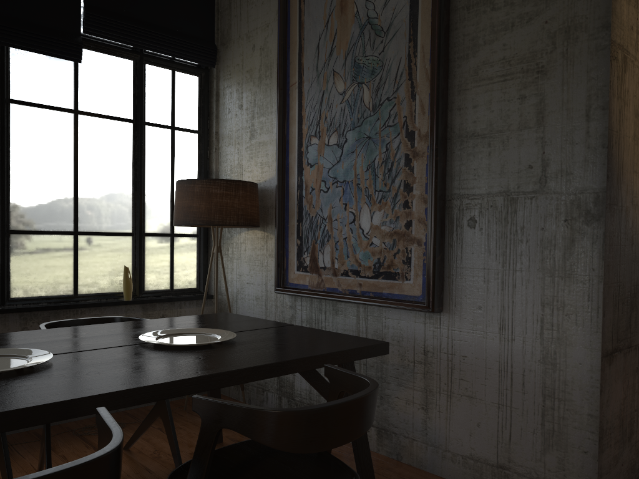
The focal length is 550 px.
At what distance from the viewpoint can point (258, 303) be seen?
513 centimetres

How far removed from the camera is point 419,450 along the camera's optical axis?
382 cm

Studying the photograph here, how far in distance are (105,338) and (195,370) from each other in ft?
3.13

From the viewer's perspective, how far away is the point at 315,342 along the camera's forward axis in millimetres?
3071

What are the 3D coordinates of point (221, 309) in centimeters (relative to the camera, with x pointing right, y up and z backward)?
(-99, -52, -558)

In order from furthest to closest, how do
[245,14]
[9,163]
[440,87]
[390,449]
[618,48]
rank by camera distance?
[245,14] > [9,163] > [390,449] > [440,87] > [618,48]

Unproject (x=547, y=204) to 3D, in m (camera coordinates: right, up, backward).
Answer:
(1.30, 0.30, -3.15)

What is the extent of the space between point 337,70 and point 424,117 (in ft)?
3.12

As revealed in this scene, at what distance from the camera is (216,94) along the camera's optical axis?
5560 mm

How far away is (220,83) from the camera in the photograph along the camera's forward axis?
5546 millimetres

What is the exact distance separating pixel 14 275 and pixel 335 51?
10.2 ft

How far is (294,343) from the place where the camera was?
3.01m

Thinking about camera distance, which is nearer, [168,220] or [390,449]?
[390,449]

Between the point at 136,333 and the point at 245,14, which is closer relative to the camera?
the point at 136,333

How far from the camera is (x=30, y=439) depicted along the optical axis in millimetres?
4259

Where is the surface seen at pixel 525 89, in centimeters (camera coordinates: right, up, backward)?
(121, 98, -324)

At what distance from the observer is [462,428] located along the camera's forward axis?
3569mm

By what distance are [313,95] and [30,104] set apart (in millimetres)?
2287

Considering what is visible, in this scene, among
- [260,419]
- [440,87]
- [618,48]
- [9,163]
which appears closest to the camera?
[260,419]

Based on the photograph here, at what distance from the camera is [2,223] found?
433 cm

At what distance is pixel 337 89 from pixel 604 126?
201 cm

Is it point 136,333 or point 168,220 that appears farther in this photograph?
point 168,220

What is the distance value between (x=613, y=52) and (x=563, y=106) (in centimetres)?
35
